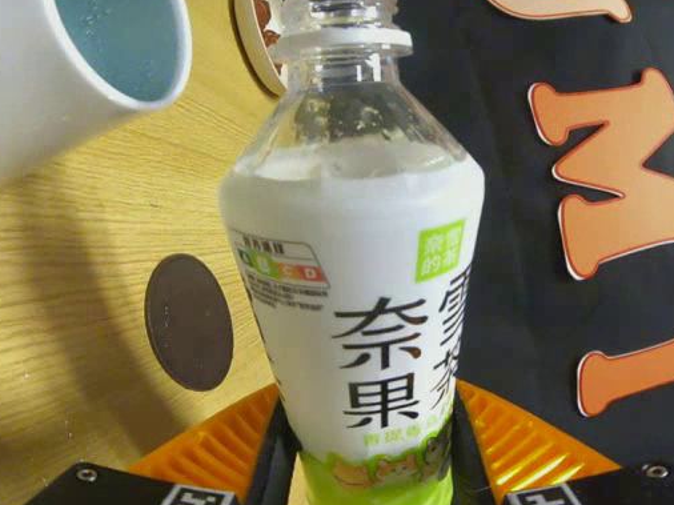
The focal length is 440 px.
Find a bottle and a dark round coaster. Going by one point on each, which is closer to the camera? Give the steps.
Bottle: pixel (353, 268), depth ≈ 7.6 cm
Dark round coaster: pixel (189, 323), depth ≈ 25.5 cm
Comparison: 7.6 < 25.5
Answer: bottle
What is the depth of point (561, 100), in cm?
63.6
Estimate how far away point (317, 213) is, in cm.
7.2
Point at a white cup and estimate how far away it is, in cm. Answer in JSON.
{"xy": [31, 48], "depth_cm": 6.0}
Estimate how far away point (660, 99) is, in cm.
62.6
